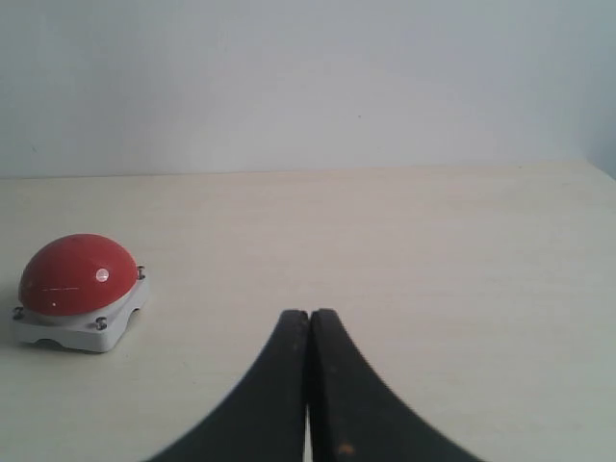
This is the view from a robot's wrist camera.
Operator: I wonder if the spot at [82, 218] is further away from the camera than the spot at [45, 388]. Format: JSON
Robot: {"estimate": true}
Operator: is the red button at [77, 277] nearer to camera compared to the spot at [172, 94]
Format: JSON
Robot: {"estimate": true}
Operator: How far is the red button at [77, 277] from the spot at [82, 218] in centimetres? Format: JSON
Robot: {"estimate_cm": 25.4}
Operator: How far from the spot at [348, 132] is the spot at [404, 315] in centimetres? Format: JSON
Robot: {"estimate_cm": 32.4}
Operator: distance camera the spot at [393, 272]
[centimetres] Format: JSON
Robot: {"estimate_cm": 48.2}
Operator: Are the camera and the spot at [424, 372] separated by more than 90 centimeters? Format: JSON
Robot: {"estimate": false}
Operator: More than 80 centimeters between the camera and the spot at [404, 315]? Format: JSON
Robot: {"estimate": false}
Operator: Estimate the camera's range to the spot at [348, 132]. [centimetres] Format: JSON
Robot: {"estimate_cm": 67.5}
